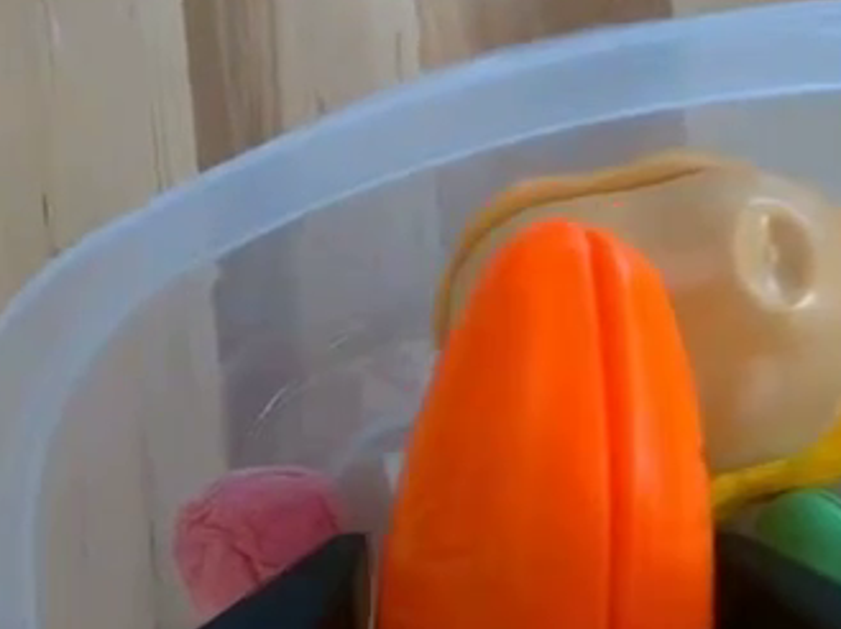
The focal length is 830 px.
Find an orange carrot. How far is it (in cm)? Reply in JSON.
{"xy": [543, 599], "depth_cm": 7.8}
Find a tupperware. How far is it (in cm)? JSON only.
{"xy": [208, 349], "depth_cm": 16.4}
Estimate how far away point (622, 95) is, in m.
0.149
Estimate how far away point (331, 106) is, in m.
0.162
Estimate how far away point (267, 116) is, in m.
0.164
